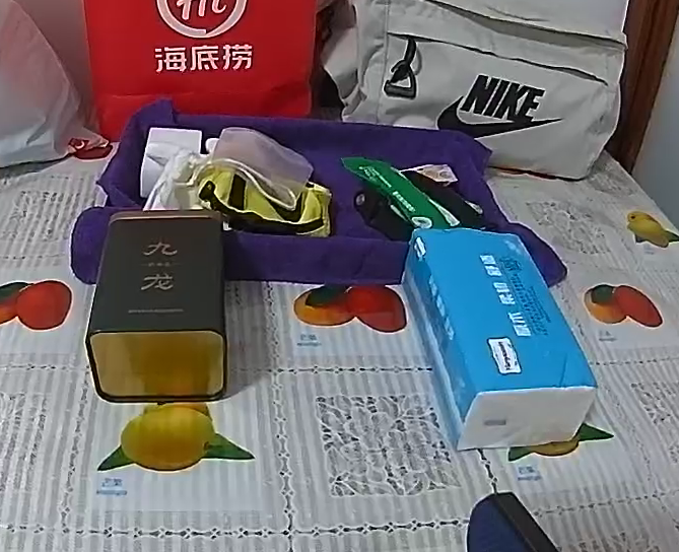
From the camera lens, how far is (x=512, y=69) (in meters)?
0.622

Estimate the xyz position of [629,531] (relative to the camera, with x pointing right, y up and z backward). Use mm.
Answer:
(188, -151, -336)

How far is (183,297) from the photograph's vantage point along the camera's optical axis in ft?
1.155

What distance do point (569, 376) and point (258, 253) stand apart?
23.5 cm

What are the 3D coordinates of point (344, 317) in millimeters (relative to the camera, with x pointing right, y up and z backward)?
(4, -30, -453)

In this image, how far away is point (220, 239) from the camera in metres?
0.404

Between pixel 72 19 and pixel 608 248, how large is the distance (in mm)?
626

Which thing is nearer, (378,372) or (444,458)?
(444,458)

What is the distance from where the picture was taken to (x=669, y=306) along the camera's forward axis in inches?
20.70

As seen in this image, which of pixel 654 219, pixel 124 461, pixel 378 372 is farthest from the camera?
pixel 654 219

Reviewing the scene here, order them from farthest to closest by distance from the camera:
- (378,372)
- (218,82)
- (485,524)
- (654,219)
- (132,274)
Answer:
(654,219) → (218,82) → (378,372) → (132,274) → (485,524)

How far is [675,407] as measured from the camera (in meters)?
0.425

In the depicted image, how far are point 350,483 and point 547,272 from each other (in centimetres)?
27.0

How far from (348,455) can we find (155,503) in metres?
0.115

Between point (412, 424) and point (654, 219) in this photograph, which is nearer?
point (412, 424)

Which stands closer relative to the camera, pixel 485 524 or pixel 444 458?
pixel 485 524

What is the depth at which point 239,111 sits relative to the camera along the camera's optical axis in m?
0.627

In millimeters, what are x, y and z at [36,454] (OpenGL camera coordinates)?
(-174, -103, -319)

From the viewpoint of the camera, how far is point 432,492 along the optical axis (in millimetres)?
342

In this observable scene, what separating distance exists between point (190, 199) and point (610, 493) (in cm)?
37.0

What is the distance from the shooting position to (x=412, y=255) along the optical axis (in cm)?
45.7

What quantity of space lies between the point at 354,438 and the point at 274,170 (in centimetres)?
25.2

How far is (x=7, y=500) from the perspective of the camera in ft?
0.952
